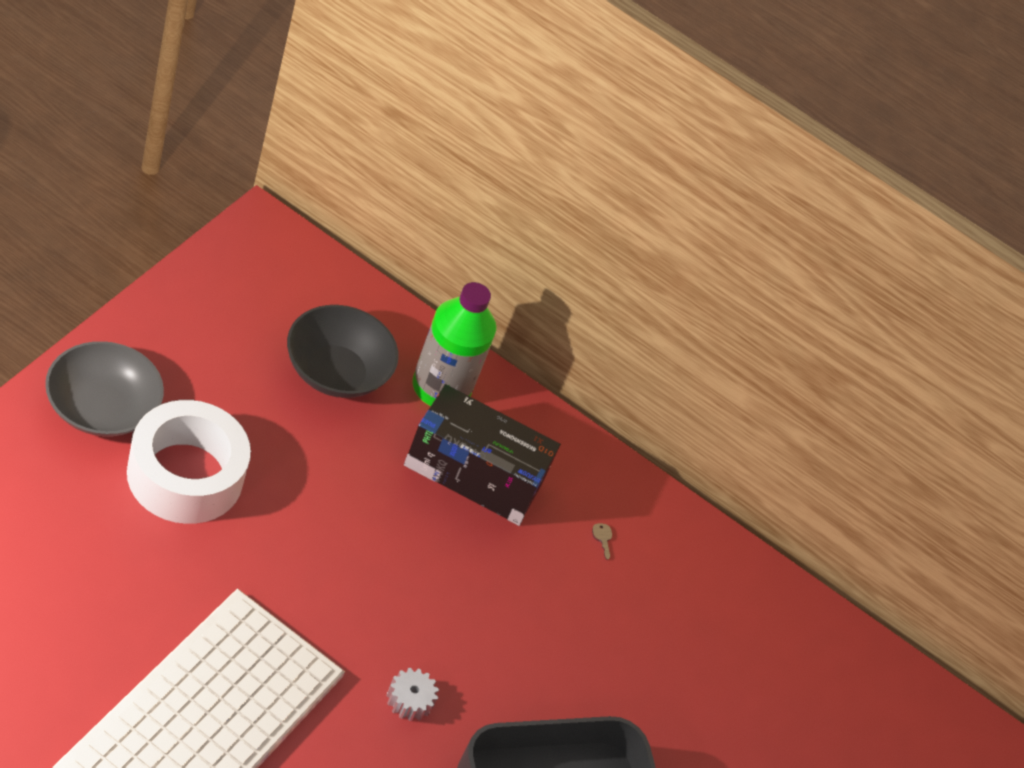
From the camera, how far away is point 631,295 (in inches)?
77.95

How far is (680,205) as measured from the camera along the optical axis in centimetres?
187.3

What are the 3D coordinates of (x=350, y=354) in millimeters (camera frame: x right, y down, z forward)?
(-171, -31, 2066)

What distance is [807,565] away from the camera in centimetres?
206.5

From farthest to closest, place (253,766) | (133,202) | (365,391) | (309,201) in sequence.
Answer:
(133,202)
(309,201)
(365,391)
(253,766)

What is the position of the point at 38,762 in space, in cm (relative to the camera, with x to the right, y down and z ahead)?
(-41.2, 32.9, 169.9)

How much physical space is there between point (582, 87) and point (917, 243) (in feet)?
1.16

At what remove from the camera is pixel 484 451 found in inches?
76.62

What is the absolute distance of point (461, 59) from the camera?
6.309ft

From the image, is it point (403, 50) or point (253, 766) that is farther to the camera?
point (403, 50)

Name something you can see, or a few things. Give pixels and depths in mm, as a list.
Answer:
- gear (412, 694): 1814 mm

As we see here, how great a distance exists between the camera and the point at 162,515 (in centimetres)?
188.2

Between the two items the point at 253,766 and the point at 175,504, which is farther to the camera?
the point at 175,504

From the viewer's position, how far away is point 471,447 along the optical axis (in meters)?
1.95

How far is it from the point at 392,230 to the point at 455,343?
0.21m

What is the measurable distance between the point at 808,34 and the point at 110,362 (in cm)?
215.7

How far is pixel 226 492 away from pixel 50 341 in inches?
42.39

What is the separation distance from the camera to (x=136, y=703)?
173.9cm
